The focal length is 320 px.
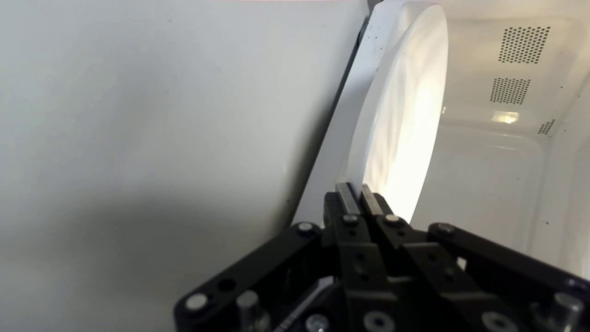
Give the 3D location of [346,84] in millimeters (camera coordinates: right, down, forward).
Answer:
(58, -83, 323)

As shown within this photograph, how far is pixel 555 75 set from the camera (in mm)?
367

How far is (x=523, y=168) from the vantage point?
0.467 metres

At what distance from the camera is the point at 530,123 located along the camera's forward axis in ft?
1.481

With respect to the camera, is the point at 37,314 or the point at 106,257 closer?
the point at 37,314

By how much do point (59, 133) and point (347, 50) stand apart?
29.0cm

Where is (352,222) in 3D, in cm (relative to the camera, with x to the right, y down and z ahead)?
(2.4, 2.2, 12.3)

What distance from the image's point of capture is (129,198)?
164 millimetres

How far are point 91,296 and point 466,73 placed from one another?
18.30 inches

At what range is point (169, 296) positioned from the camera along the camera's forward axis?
0.201m

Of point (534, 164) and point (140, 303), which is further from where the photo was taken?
point (534, 164)

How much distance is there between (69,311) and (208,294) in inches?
4.27

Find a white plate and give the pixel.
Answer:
(414,115)

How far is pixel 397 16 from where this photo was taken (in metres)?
0.332

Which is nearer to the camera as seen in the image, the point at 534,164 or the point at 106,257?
the point at 106,257

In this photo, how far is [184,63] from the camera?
0.175 metres

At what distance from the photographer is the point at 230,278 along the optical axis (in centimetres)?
9.2

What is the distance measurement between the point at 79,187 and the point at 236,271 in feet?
0.308
